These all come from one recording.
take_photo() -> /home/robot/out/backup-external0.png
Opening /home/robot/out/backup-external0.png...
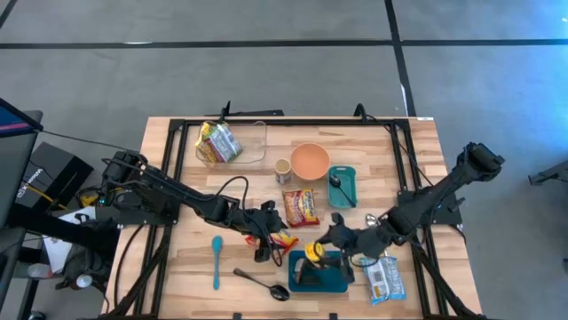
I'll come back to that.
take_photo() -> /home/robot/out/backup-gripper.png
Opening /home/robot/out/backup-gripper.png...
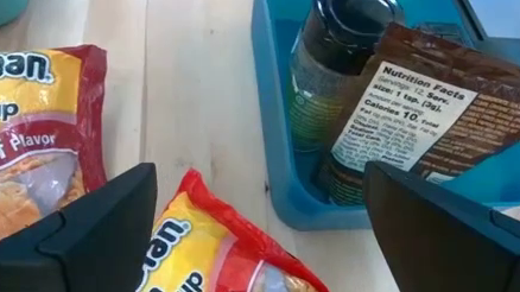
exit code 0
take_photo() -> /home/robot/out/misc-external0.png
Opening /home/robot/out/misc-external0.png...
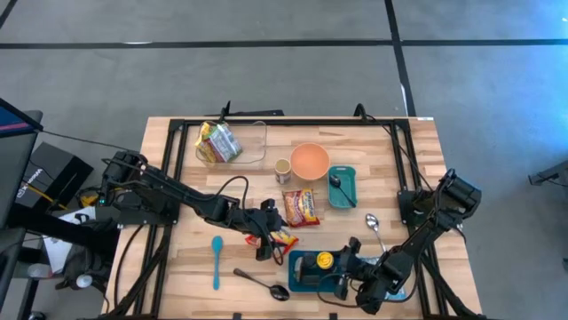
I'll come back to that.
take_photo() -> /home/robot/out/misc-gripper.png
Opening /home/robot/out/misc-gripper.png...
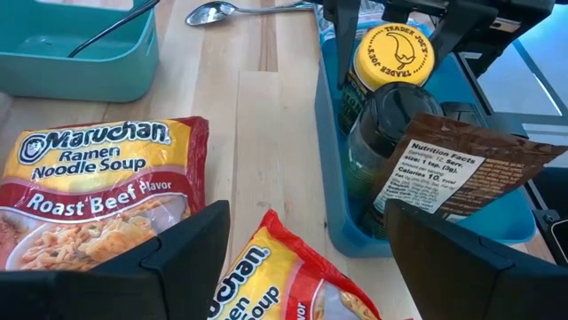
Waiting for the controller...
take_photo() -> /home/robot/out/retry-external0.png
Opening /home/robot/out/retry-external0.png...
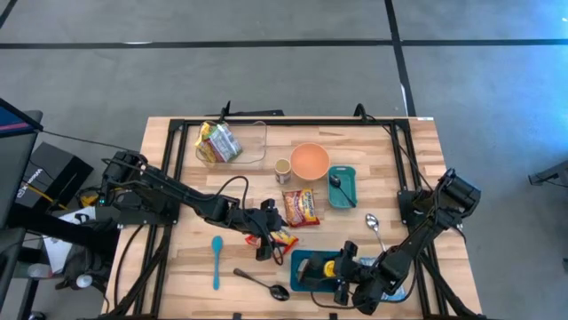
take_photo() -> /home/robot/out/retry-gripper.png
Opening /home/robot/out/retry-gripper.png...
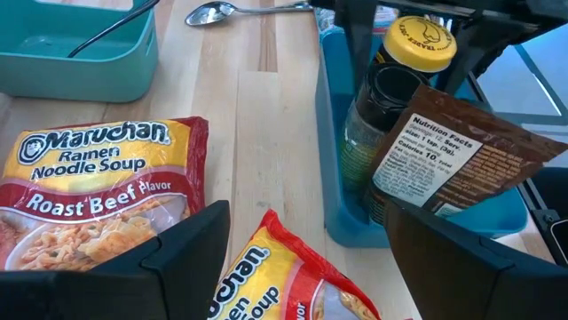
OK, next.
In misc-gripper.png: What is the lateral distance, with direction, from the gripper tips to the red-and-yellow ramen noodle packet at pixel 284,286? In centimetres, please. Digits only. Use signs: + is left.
1.1
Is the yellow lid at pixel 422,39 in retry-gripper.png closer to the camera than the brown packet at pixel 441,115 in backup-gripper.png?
no
